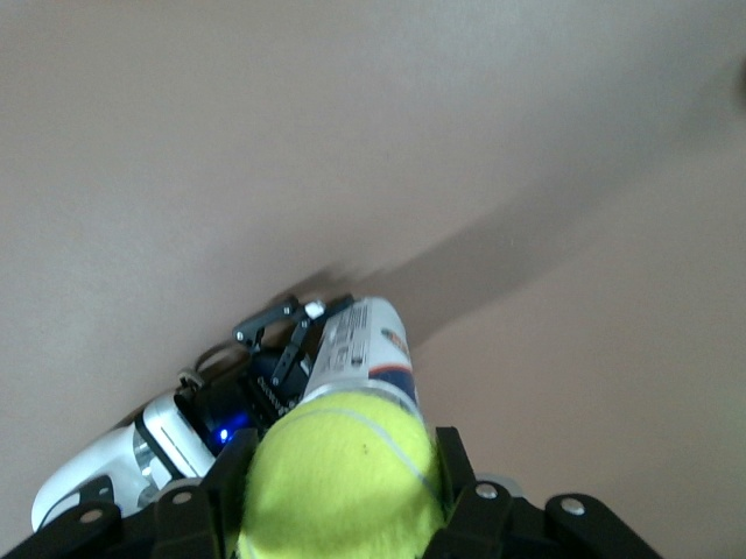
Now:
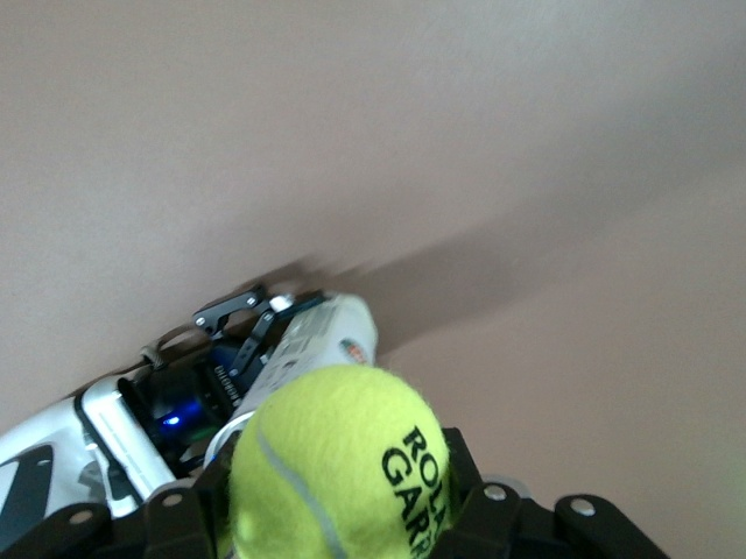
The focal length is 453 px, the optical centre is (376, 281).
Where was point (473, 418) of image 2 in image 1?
[504, 399]
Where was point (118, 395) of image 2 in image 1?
[176, 410]
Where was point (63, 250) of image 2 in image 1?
[99, 287]
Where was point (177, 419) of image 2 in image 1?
[226, 432]
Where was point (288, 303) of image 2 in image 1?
[321, 309]
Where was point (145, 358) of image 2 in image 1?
[183, 381]
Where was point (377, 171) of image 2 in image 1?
[386, 176]
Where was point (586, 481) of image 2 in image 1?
[620, 447]
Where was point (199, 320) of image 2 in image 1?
[238, 335]
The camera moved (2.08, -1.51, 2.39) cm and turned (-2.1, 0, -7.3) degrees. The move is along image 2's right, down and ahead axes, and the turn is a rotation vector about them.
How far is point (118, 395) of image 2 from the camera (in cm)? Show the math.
In image 1: (176, 410)
Lens distortion: small
Without the rotation = (176, 410) rotated by (2.1, 0, 7.3) degrees = (164, 366)
Parallax in x = 164 - 118 = 46 px
Pixels from centre = 164 - 376 = -212 px
Depth = (focal length * move right - pixels from centre * move ahead) / parallax = (453 * 2.08 - (-212) * 2.39) / 46 = (942.24 - (-506.68)) / 46 = 1448.92 / 46 = 31.5 cm
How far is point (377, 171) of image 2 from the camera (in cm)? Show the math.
In image 1: (386, 176)
Lens distortion: small
Without the rotation = (386, 176) rotated by (2.1, 0, 7.3) degrees = (401, 161)
Parallax in x = 401 - 377 = 24 px
Pixels from centre = 401 - 376 = 25 px
Depth = (focal length * move right - pixels from centre * move ahead) / parallax = (453 * 2.08 - 25 * 2.39) / 24 = (942.24 - 59.75) / 24 = 882.49 / 24 = 36.8 cm
